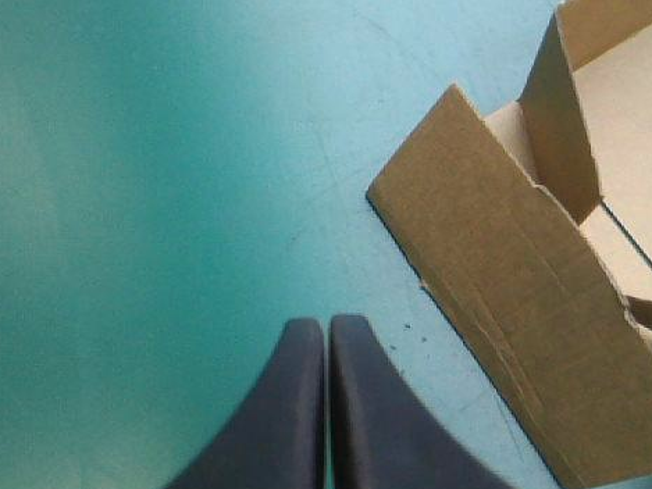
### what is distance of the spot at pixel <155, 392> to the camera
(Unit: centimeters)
~36.4 cm

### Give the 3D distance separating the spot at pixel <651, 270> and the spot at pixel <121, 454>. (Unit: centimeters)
~28.7 cm

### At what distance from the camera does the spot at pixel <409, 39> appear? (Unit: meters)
~0.406 m

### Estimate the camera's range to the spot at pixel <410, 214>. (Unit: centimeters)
~34.4 cm

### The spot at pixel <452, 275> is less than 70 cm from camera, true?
yes

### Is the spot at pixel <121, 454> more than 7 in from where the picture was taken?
yes

